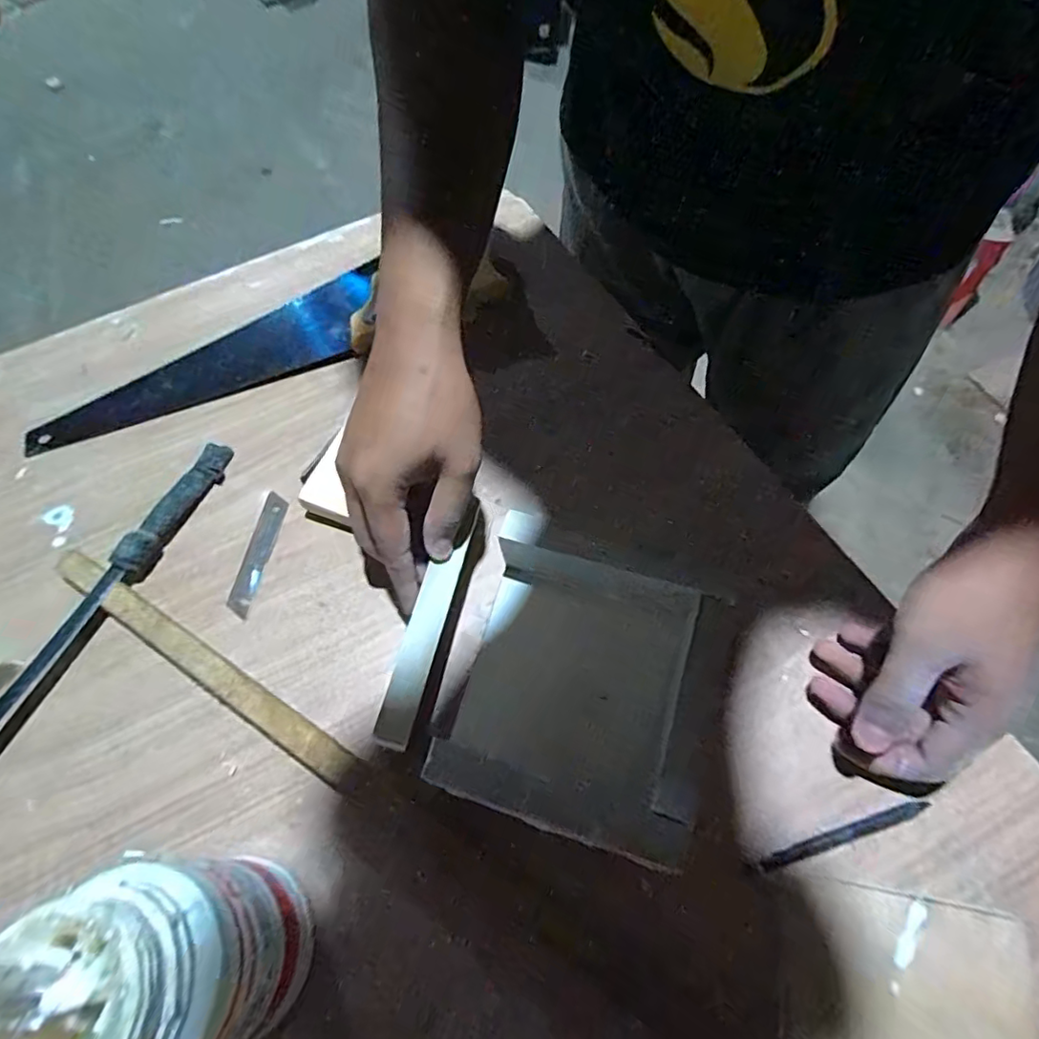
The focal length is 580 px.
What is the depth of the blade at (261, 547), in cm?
40.4
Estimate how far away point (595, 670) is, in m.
0.331
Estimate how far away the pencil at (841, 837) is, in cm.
30.2
